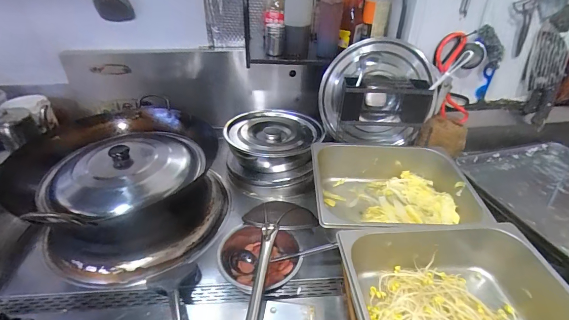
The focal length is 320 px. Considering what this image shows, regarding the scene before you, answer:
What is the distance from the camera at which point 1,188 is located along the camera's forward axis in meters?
0.612

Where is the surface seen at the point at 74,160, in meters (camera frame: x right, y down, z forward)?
(-0.475, 0.002, 0.714)

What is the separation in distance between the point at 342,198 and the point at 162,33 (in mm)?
863

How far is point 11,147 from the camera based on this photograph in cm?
81.9

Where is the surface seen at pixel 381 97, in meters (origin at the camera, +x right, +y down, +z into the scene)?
(0.251, -0.164, 0.822)

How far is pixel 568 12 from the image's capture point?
2.455ft

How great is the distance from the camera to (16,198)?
61.1 cm

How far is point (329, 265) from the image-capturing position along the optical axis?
2.144 feet

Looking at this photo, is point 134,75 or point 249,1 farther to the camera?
point 134,75

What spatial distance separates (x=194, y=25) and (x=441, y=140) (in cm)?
81.2

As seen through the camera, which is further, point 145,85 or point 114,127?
point 145,85

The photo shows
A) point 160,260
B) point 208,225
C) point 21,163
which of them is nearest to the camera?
point 160,260

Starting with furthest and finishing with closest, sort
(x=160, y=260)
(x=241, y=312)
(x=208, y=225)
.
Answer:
(x=208, y=225) > (x=160, y=260) > (x=241, y=312)

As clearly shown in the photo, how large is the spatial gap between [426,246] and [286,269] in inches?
10.45

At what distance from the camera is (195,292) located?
61.0cm

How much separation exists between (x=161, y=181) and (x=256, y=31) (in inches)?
21.98

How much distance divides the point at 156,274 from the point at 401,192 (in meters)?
0.559

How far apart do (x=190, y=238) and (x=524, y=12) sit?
2.980ft

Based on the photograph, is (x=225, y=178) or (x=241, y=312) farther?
(x=225, y=178)

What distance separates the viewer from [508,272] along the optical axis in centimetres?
55.3

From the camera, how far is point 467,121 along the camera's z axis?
0.881m

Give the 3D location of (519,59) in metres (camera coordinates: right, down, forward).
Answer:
(0.592, -0.254, 0.795)

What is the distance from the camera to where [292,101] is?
1.142 metres
